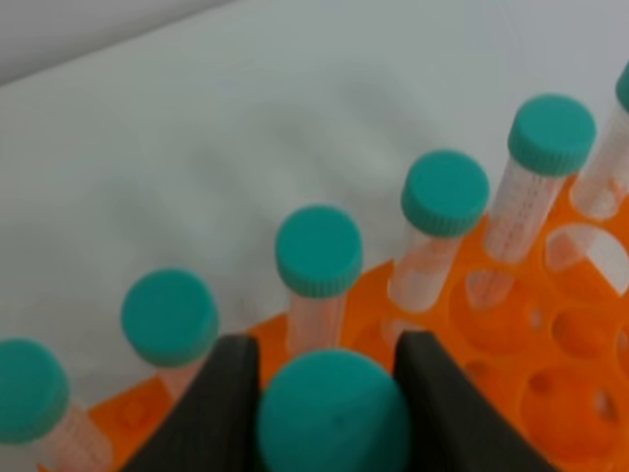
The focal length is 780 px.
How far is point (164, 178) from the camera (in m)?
0.323
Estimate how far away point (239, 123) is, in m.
0.338
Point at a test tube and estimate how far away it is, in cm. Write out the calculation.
Location: (334, 424)
Opposite edges: (257, 426), (410, 426)
Apparent size = 410 − 257 = 153 px
Real size ≈ 1.9 cm
Depth = focal length × real size ÷ apparent size = 780 × 1.9 ÷ 153 = 9.7 cm
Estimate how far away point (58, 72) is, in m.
0.358
